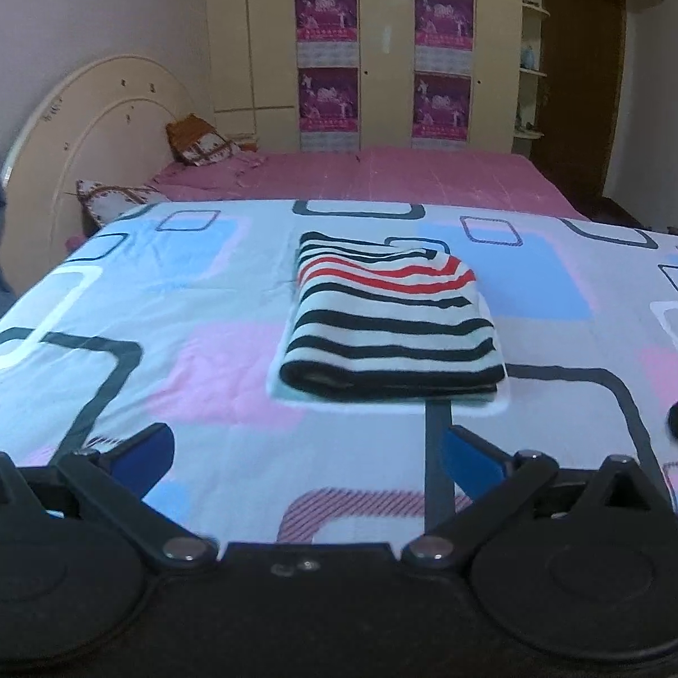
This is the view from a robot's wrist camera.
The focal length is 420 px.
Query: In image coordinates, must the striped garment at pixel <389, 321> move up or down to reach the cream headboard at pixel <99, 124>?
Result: up
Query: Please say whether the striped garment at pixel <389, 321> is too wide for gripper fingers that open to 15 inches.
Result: no
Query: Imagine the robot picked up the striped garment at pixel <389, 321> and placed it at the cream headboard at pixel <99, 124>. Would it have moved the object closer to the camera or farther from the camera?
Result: farther
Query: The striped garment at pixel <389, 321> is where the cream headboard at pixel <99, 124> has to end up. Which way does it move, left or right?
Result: right
